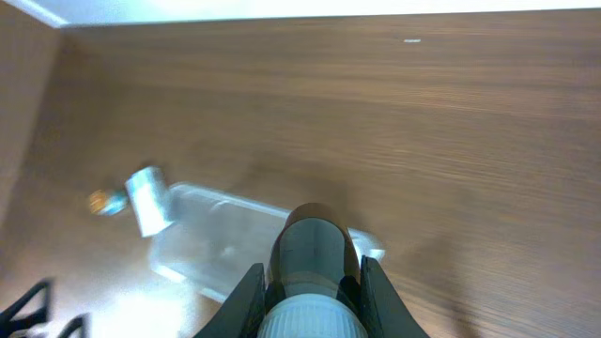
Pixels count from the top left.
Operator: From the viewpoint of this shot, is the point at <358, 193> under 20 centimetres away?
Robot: no
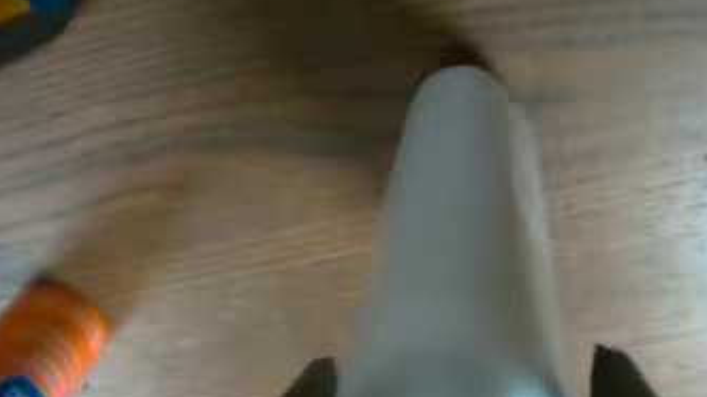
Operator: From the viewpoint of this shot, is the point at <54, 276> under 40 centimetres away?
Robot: yes
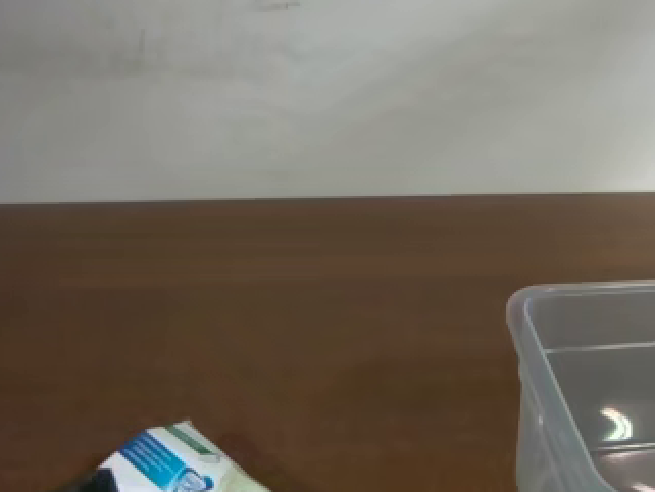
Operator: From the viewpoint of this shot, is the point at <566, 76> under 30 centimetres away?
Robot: no
